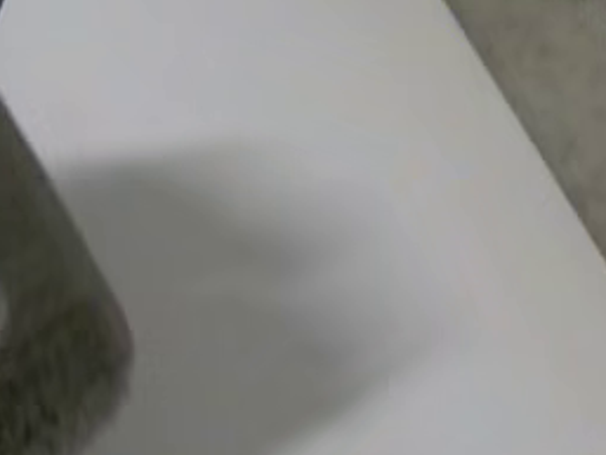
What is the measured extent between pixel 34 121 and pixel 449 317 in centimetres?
16.6

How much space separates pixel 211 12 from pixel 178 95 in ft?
0.180

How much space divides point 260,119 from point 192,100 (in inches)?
1.22

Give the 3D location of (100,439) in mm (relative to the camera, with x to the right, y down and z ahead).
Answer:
(-42, 44, 194)

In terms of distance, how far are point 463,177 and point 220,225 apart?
0.178 meters

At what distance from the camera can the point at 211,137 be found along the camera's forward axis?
287 millimetres

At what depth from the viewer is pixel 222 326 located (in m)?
0.241

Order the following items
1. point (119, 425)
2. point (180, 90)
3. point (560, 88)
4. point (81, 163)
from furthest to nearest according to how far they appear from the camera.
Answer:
point (560, 88), point (180, 90), point (81, 163), point (119, 425)

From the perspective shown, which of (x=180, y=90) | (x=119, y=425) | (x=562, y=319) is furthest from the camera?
(x=562, y=319)

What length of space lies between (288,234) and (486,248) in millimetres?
133

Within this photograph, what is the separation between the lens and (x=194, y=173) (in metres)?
0.270

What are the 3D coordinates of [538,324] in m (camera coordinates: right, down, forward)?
(0.101, 0.042, 0.391)

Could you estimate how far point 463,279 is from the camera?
1.178 ft

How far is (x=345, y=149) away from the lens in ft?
1.138

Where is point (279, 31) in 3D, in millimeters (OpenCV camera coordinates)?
(-8, -74, 359)

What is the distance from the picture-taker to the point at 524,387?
0.350m

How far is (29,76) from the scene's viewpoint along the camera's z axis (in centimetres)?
24.1

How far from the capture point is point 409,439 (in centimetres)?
27.5

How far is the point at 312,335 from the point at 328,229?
50 millimetres

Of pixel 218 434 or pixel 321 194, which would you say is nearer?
pixel 218 434

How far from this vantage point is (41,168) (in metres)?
0.226

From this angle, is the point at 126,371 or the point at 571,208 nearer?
the point at 126,371

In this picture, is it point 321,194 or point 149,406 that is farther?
point 321,194
